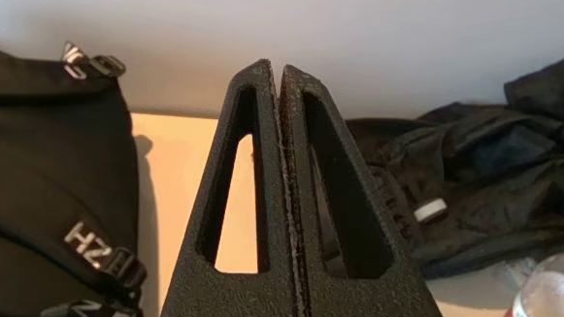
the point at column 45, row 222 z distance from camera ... 19.7 inches
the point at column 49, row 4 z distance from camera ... 28.0 inches
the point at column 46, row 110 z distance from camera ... 23.3 inches
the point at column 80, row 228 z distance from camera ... 20.4 inches
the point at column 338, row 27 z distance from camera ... 28.1 inches
